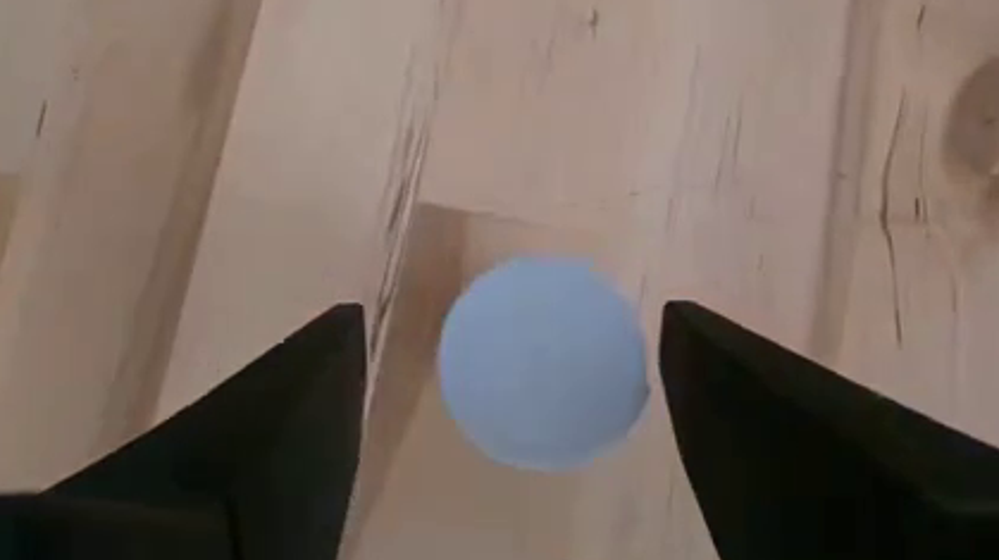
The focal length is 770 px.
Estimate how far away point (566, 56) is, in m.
0.164
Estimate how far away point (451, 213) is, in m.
0.161
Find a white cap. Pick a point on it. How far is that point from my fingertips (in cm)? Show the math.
Where the fingertips would meet: at (527, 330), depth ≈ 10.9 cm
White cap: at (544, 363), depth ≈ 9.1 cm
Forward = object depth - fingertip depth = 9.1 - 10.9 = -1.8 cm
Right of the fingertips ≈ 0.0 cm
Down from the fingertips ≈ 0.1 cm
Straight-line distance = √(forward² + right² + down²) = √((-1.8)² + 0.0² + 0.1²) = 1.8 cm
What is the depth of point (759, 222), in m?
0.154
